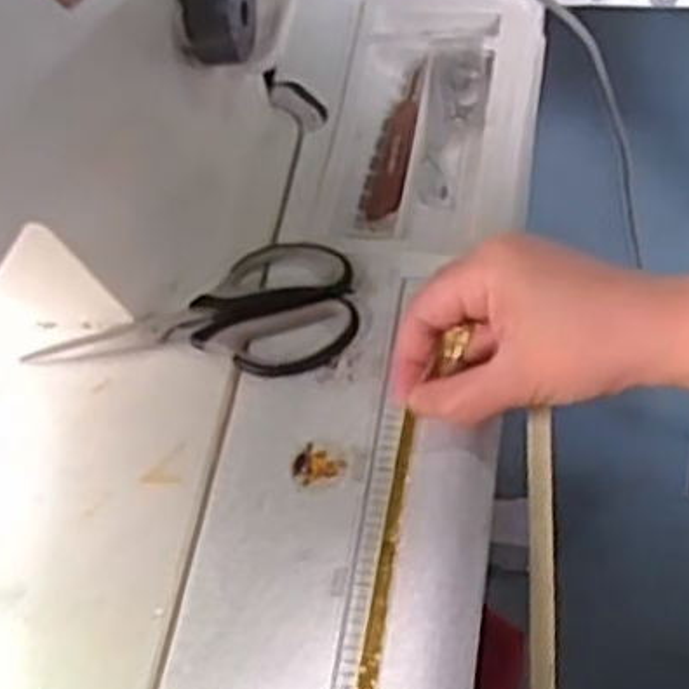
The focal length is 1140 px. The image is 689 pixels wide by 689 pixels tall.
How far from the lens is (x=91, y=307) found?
0.535m

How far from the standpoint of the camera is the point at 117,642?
1.471 ft

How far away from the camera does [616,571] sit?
1.099 m

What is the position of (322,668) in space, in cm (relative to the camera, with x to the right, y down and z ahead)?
(-0.7, 12.0, 42.3)

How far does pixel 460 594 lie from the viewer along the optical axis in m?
0.444

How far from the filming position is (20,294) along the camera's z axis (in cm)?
53.9

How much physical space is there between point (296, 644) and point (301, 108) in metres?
0.289

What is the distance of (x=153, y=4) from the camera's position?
0.473 m

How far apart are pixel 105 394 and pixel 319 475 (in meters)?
0.109

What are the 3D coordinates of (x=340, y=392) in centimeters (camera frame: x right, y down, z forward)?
(-0.1, 2.1, 49.2)

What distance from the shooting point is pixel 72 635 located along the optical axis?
451 mm

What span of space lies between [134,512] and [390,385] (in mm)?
117

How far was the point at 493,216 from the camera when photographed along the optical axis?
0.558m

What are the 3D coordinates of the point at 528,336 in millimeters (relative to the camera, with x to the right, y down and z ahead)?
(72, -3, 441)

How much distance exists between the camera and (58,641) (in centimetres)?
45.0
